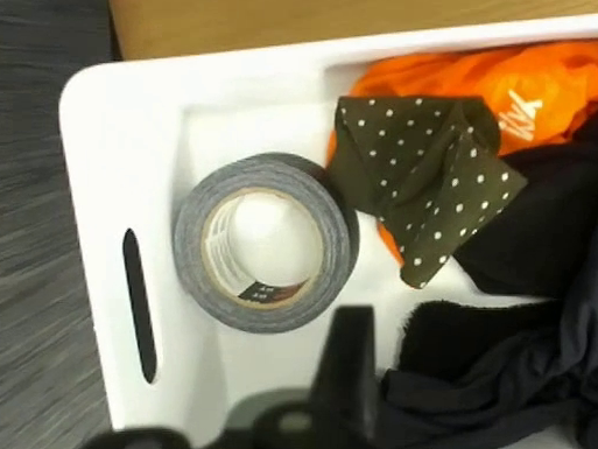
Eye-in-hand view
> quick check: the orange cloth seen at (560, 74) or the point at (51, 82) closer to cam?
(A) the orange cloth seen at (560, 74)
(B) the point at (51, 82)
(A)
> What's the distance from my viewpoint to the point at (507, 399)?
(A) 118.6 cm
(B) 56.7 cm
(B)
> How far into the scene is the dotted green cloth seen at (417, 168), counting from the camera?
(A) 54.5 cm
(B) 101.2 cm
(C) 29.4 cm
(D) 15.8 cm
(A)
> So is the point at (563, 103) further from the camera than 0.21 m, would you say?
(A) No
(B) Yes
(B)
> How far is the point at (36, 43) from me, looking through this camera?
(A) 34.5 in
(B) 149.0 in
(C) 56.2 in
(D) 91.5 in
(A)
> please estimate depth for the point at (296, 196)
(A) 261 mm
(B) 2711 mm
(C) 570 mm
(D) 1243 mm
(C)
